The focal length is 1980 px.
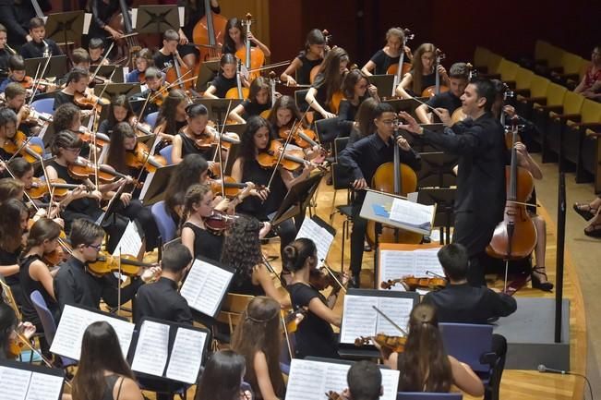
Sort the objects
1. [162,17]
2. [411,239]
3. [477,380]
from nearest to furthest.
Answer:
[477,380] < [411,239] < [162,17]

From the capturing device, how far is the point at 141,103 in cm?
1706

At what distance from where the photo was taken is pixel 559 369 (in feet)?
36.1

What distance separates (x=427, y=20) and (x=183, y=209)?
14838 millimetres

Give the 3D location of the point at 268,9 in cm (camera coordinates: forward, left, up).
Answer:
(2490, 41, 239)

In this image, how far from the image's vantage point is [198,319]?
10.4 meters

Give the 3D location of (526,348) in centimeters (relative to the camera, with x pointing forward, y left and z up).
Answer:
(1098, -125, -82)

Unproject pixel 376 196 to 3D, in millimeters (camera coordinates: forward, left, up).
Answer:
(11659, -445, 22)

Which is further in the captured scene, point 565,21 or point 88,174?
point 565,21

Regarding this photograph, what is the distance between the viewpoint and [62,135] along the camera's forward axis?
1325 cm

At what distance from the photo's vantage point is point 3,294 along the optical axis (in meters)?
9.93

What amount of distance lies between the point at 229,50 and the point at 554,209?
4.51 meters

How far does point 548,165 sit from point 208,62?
3.54 m

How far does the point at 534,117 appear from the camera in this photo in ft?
65.4

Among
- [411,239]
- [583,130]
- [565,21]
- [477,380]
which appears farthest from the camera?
[565,21]

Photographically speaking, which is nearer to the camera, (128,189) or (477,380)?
(477,380)

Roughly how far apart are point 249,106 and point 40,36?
5.00m

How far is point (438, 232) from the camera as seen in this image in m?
14.9

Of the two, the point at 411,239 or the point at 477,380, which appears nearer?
the point at 477,380

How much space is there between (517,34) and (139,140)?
12.5 meters

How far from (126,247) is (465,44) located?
15.4 m

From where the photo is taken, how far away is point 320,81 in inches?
681

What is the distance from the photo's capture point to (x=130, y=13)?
23.4 metres
